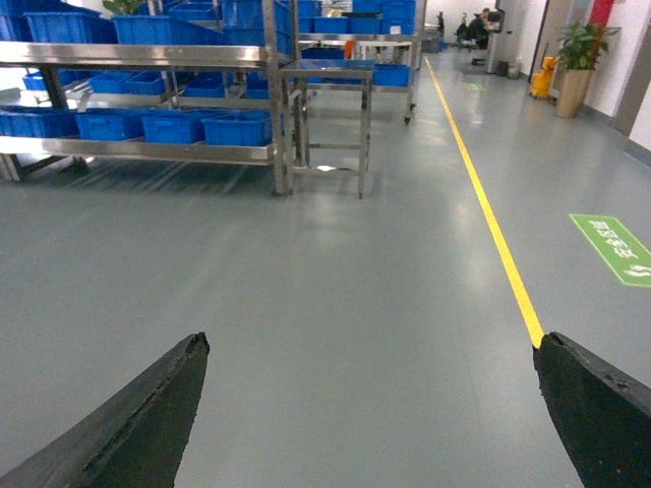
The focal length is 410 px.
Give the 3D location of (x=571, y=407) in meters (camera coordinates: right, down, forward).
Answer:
(0.050, 0.032, 0.085)

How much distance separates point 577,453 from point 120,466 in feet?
0.284

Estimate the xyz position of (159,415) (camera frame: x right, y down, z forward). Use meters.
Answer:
(-0.032, 0.030, 0.076)

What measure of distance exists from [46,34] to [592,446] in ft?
9.597

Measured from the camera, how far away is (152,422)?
7.4cm

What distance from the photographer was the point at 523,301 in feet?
5.087

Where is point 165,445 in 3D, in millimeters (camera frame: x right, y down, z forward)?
(-33, 38, 80)

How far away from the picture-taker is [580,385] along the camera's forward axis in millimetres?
82

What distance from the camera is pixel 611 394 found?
7.5 centimetres

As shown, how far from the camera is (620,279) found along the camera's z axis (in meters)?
1.726

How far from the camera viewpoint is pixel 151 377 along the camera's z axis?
0.081 meters

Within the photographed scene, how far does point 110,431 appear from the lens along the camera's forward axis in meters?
0.067

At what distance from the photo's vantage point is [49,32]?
2201 mm

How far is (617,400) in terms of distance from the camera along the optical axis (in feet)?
0.243
